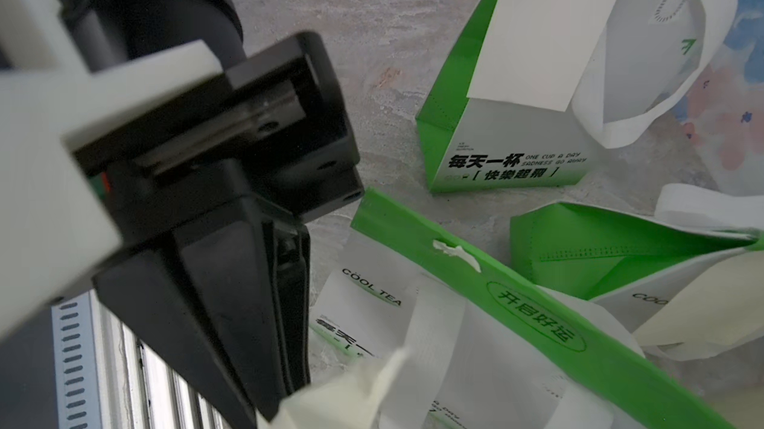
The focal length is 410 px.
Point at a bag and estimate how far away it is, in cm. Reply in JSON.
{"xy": [705, 275], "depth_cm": 25.4}
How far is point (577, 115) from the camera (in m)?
0.375
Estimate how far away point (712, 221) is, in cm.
27.8
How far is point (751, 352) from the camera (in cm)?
49.3
